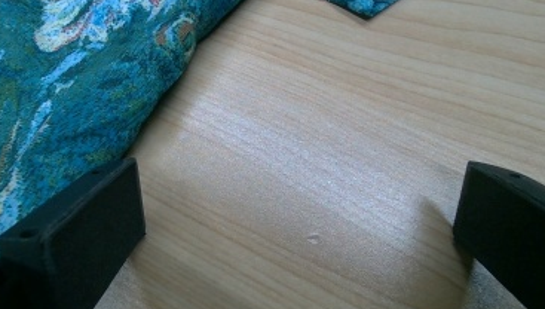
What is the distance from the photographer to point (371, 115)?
4.50 inches

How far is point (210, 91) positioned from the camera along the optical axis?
119mm

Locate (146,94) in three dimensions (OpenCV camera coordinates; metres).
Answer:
(-0.040, -0.019, 0.101)

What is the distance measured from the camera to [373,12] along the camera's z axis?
13.5 cm

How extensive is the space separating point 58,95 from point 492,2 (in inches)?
7.07

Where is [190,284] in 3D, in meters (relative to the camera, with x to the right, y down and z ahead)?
(-0.023, 0.036, 0.089)

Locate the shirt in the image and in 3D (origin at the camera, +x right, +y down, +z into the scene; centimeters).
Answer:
(51,82), at (-8.0, -2.6, 11.4)

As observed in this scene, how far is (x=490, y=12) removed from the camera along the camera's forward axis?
0.138m

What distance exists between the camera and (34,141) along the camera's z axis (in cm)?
8.7

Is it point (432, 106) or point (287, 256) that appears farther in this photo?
point (432, 106)

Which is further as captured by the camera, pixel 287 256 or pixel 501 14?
pixel 501 14

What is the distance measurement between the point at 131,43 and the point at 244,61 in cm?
4.1

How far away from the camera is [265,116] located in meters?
0.114

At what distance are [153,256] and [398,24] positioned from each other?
0.128 meters

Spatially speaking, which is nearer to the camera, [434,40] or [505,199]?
[505,199]

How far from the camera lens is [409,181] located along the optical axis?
103mm

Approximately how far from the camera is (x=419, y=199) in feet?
0.330

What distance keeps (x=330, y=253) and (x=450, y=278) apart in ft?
0.110
